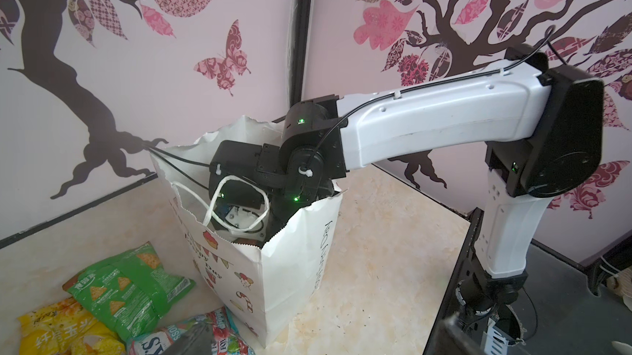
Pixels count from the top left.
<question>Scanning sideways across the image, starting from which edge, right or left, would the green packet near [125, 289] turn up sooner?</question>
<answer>Left.</answer>
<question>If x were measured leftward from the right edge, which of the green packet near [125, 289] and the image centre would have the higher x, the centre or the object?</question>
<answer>The object.</answer>
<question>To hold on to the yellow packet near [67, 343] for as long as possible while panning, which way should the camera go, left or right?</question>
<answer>Left.</answer>
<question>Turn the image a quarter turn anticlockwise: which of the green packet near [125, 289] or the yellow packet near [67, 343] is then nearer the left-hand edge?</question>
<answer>The green packet.</answer>
